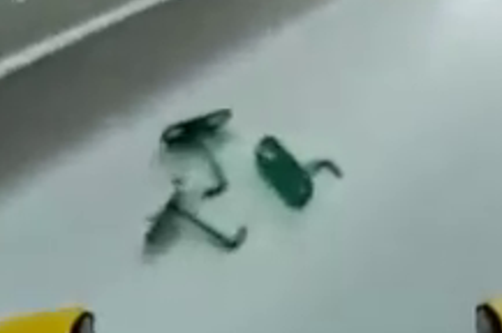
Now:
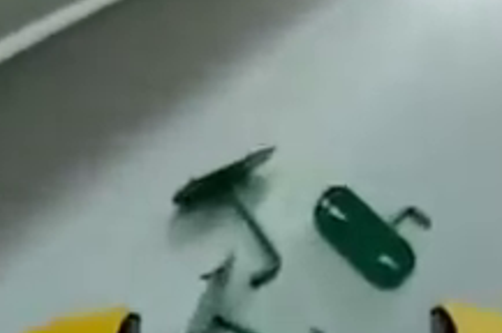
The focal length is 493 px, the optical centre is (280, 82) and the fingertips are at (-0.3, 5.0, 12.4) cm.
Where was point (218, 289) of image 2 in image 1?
[181, 193]
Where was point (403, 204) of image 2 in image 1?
[320, 157]
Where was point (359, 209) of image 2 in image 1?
[283, 155]
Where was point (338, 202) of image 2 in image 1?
[270, 149]
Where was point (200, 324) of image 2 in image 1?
[165, 209]
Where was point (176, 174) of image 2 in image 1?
[154, 131]
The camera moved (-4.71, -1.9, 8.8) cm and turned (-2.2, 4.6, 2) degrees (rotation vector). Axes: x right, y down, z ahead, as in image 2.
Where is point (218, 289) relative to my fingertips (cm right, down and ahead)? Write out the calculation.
In image 1: (181, 193)
Lens distortion: too large to triangulate
Depth by eye ≈ 15.0 cm
Right of the camera ≈ -2.0 cm
Down from the camera ≈ 6.8 cm
From the fingertips = (right, down, depth) - fingertips = (-2.0, 6.8, 15.0) - (-0.3, 5.0, 12.4) = (-1.7, 1.8, 2.6) cm
Between the fingers? no
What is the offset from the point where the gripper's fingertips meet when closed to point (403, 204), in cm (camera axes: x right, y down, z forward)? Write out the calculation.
In image 1: (320, 157)
Lens distortion: small
Corrected for the turn = (320, 157) rotated by (2.2, -4.6, -2) degrees = (282, 137)
Disparity in x = 282 - 403 = -121 px
Pixels from centre = 282 - 280 = 2 px
Depth = (focal length · move right - pixels from centre · move ahead) / disparity = (493 · (-4.71) - 2 · 8.8) / (-121) = (-2322.03 - 17.6) / (-121) = -2339.63 / (-121) = 19.3 cm
Right of the camera ≈ 5.1 cm
Down from the camera ≈ 5.0 cm
From the fingertips = (right, down, depth) - fingertips = (5.1, 5.0, 19.3) - (-0.3, 5.0, 12.4) = (5.4, 0.0, 6.9) cm
Between the fingers? no
